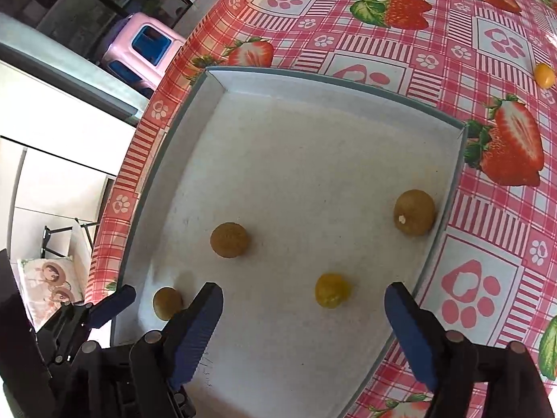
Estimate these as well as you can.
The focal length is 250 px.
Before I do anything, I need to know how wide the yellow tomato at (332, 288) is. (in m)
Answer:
0.021 metres
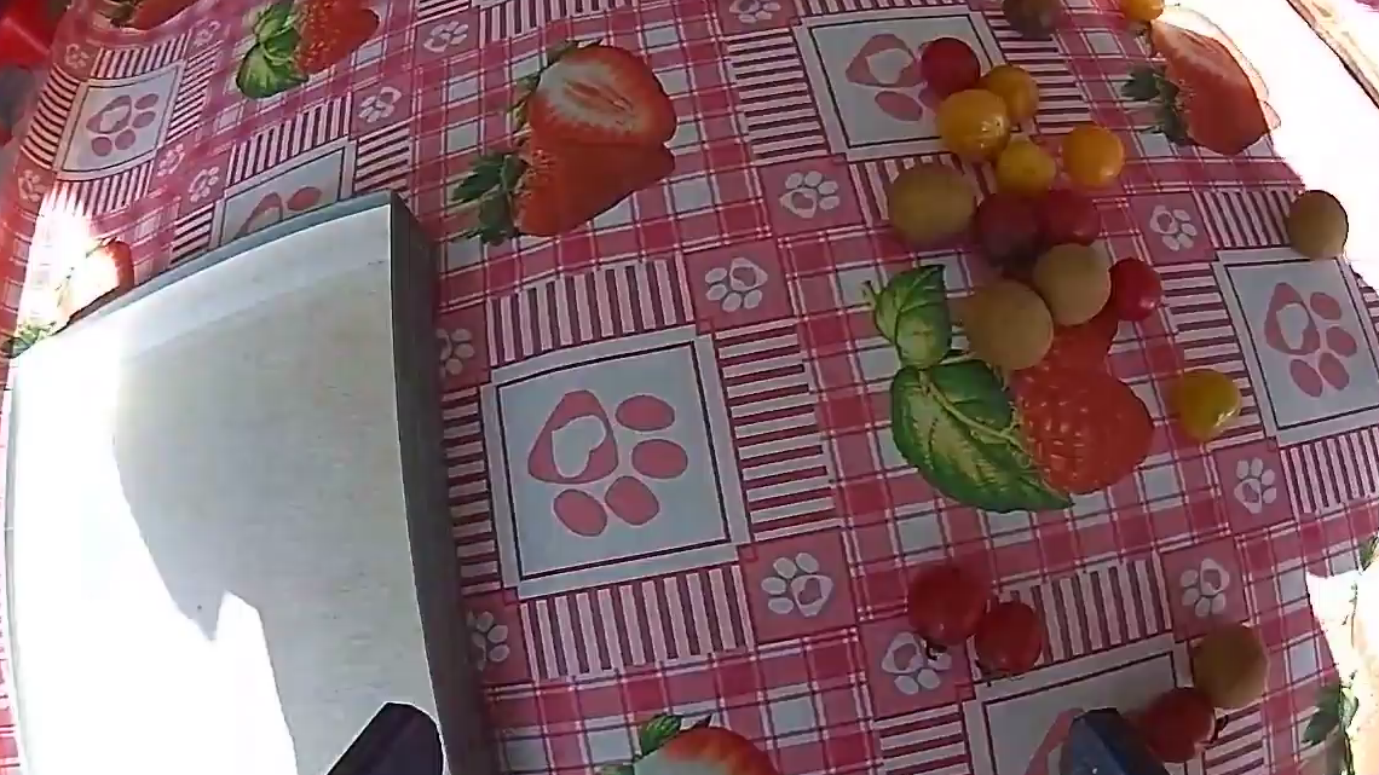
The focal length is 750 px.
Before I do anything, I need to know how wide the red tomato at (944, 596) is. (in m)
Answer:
0.021 metres
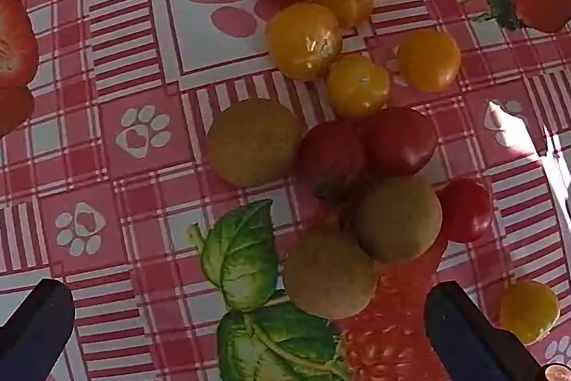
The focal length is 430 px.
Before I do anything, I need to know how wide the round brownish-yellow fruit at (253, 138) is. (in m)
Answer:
0.026 metres
